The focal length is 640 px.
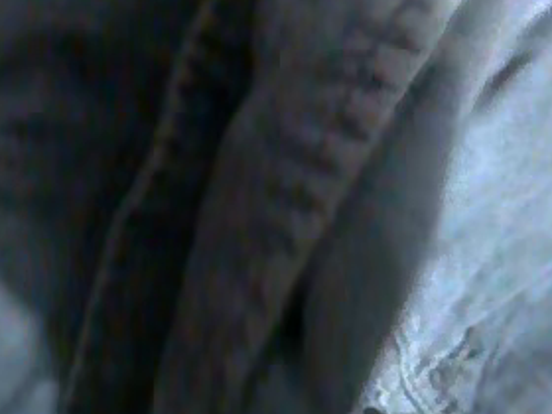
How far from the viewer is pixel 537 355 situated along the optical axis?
0.207 meters

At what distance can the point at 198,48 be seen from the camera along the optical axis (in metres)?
0.131

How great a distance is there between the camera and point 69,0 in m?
0.116

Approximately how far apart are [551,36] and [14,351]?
14.0cm

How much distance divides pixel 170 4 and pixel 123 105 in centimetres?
2.2

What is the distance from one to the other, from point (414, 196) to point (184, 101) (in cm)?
5.4

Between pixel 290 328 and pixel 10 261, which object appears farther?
pixel 10 261

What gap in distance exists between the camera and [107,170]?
13.1cm

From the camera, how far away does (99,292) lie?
13.5 centimetres

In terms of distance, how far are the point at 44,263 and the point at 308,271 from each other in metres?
0.061

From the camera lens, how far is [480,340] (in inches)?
7.81

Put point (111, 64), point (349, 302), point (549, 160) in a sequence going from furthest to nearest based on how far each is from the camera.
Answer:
1. point (549, 160)
2. point (111, 64)
3. point (349, 302)

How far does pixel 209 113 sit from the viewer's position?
5.25 inches

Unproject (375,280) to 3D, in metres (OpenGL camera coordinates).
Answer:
(0.014, -0.011, -0.100)

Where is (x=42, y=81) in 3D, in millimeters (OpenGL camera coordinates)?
(-46, 25, -120)

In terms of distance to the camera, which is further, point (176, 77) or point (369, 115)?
point (176, 77)

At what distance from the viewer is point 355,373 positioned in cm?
9.8

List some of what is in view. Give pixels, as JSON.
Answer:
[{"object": "shorts", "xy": [314, 156]}]
